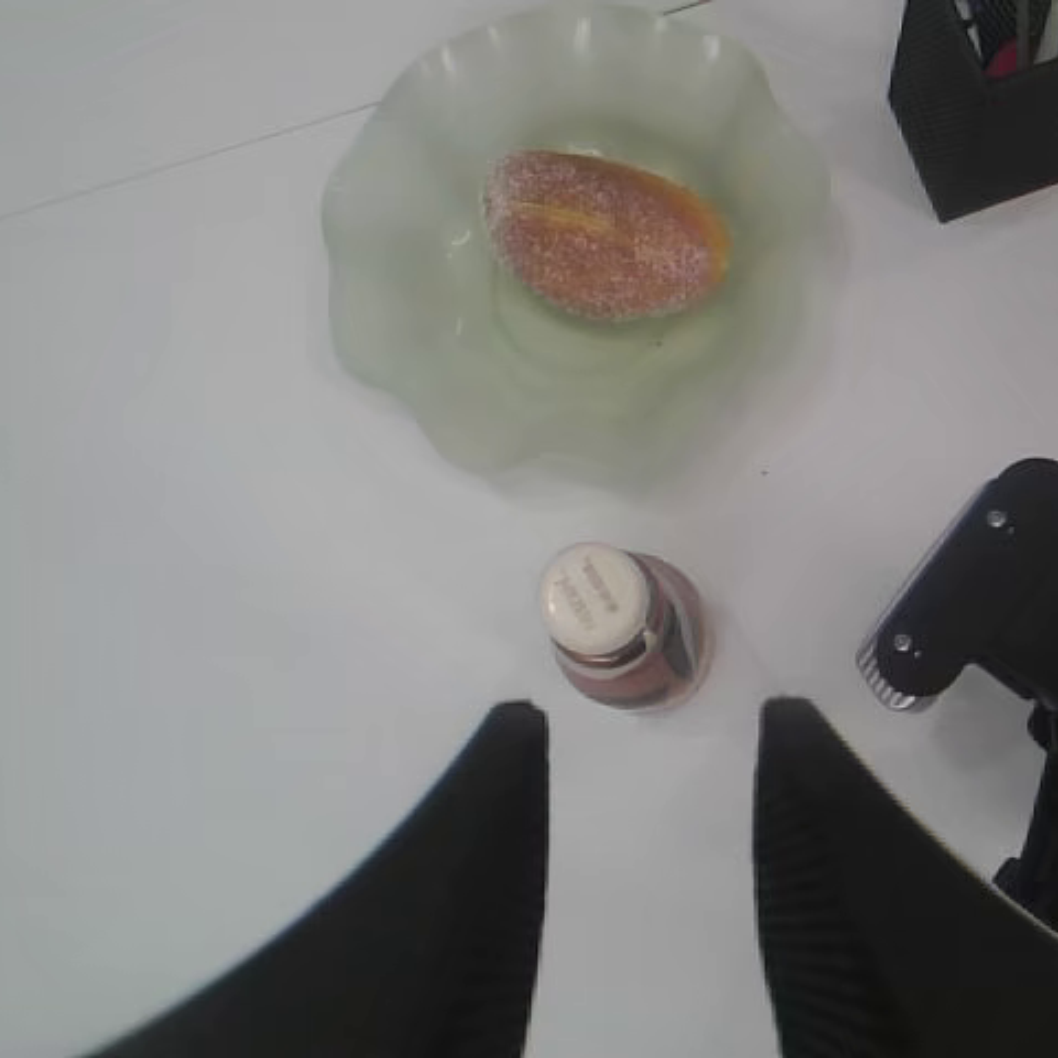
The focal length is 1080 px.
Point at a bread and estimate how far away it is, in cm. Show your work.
Location: (609, 230)
Opposite edges: (488, 211), (723, 270)
Apparent size = √((723 − 488)² + (270 − 211)²) = 242 px
Real size ≈ 10.6 cm
Depth = focal length × real size / apparent size = 1080 × 10.6 / 242 = 47.3 cm
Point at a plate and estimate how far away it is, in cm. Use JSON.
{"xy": [419, 333], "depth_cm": 48.5}
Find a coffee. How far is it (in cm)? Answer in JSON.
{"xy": [622, 629], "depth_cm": 30.9}
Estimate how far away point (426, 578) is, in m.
0.49
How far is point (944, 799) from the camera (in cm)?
44.1
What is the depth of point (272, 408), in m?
0.52
